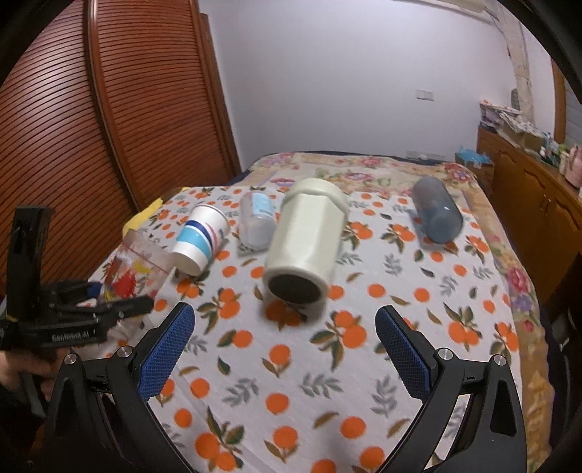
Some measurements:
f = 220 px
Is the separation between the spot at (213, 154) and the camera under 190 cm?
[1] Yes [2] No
[1] Yes
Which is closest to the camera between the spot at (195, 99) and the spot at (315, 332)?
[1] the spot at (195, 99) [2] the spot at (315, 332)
[2] the spot at (315, 332)
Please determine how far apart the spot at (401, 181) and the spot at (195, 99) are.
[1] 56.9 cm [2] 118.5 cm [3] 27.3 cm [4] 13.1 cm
[2] 118.5 cm
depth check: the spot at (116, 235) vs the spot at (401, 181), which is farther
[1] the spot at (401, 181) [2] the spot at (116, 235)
[1] the spot at (401, 181)
